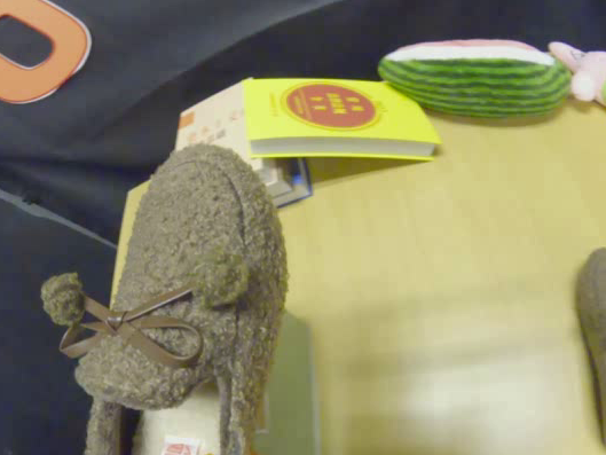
In the comparison between the grey-green translucent panel at pixel column 290, row 398 and the wooden table at pixel column 455, row 267, the closer to the camera is the grey-green translucent panel.
Between point column 487, row 156 and point column 386, row 318, the object deeper in the scene is point column 487, row 156.
The real-world distance between the watermelon-shaped plush at pixel column 477, row 78 and point column 386, row 318 is approximately thirty-nine centimetres.
Seen from the camera, point column 241, row 123 lies at a depth of fifty-seven centimetres.
From the look of it, the watermelon-shaped plush at pixel column 477, row 78 is forty-three centimetres from the camera.
From the look of it, point column 272, row 108 is fifty-one centimetres from the camera.
